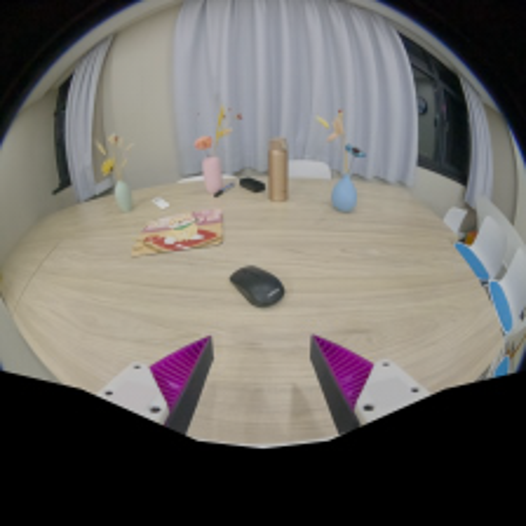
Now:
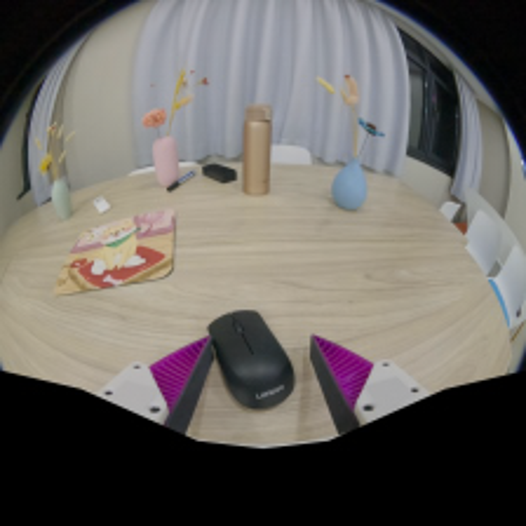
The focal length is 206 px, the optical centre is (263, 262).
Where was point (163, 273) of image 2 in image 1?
[216, 243]
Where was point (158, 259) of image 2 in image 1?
[213, 236]
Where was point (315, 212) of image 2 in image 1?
[318, 213]
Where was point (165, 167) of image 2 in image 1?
[212, 179]
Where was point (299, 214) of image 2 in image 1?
[305, 214]
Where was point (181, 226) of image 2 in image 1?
[226, 219]
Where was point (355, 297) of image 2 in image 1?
[331, 260]
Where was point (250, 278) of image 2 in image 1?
[268, 247]
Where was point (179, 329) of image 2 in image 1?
[226, 268]
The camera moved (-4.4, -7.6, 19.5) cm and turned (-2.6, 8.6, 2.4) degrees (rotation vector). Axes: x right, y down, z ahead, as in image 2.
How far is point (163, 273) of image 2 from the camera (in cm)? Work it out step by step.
Match in image 1: (216, 243)
Lens distortion: too large to triangulate
Estimated depth ≈ 26.4 cm
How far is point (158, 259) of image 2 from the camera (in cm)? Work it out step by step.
Match in image 1: (213, 236)
Lens distortion: too large to triangulate
Estimated depth ≈ 28.3 cm
